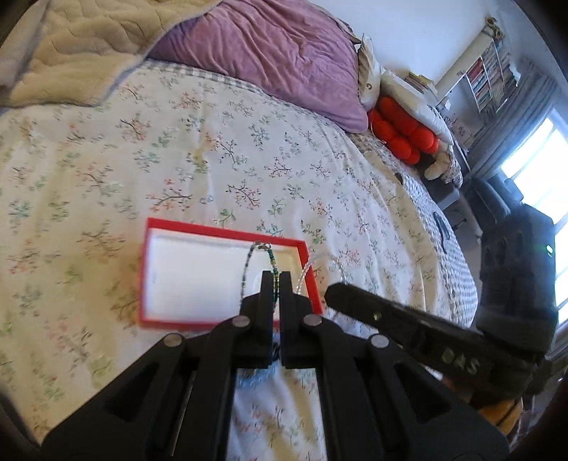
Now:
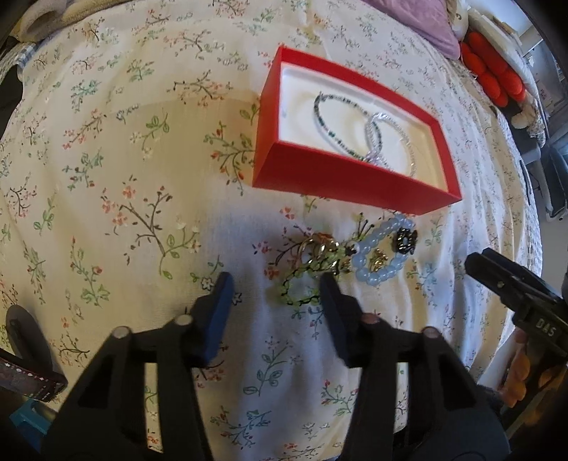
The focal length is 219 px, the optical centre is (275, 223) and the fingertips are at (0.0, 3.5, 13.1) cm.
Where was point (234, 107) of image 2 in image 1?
[124, 262]
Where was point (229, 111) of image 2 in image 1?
[121, 266]
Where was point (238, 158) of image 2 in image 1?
[130, 308]
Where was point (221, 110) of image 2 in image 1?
[115, 267]
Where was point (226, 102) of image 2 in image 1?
[118, 258]
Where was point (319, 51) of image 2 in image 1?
[201, 185]
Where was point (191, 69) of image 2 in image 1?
[94, 217]
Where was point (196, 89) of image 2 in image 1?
[97, 244]
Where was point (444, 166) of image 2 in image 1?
[308, 286]
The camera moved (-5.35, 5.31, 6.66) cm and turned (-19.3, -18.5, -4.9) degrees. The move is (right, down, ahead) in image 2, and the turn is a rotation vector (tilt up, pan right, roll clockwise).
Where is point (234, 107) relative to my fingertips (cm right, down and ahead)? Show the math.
Match in image 1: (124, 262)
Lens distortion: too large to triangulate
Estimated depth ~ 15.6 cm
Right of the camera ~ -3.3 cm
Down from the camera ~ -9.3 cm
Offset = (right, down, depth) - fingertips = (-3.3, -9.3, 15.6) - (0.0, 3.5, 13.1) = (-3.3, -12.8, 2.5) cm
Would closing now pinch that exact spot? no
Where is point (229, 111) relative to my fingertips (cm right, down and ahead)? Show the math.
Match in image 1: (121, 266)
Lens distortion: too large to triangulate
Estimated depth ~ 15.4 cm
Right of the camera ~ -3.6 cm
Down from the camera ~ -8.9 cm
Offset = (right, down, depth) - fingertips = (-3.6, -8.9, 15.4) - (0.0, 3.5, 13.1) = (-3.6, -12.4, 2.3) cm
Would closing now pinch that exact spot? no
